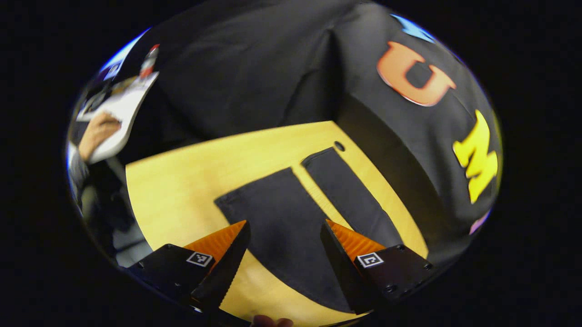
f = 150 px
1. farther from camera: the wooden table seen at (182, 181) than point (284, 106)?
No
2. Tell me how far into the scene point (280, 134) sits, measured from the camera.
I'd say 0.377 m.
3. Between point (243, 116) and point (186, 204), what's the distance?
About 0.545 m, straight-line.
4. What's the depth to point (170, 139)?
Looks like 0.474 m.
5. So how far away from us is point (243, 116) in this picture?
0.615 m from the camera.
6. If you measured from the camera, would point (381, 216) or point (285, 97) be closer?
Closer: point (381, 216)
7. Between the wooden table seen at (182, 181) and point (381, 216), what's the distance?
~0.503 m
